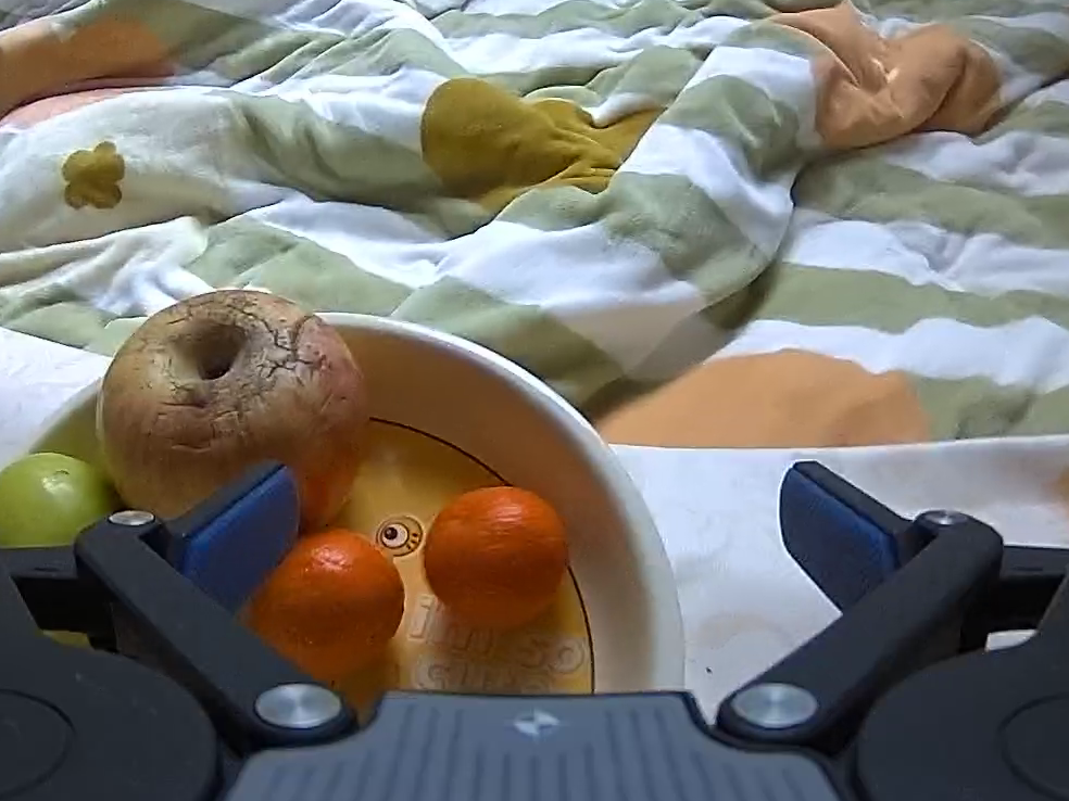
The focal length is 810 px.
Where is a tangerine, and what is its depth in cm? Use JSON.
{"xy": [498, 555], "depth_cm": 17.8}
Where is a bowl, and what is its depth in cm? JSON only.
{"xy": [648, 536], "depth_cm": 17.9}
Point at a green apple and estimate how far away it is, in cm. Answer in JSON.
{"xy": [45, 498], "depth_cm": 17.0}
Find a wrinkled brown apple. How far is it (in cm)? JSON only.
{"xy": [233, 410], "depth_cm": 17.4}
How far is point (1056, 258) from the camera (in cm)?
51.8
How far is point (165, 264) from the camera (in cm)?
57.4
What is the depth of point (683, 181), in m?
0.508
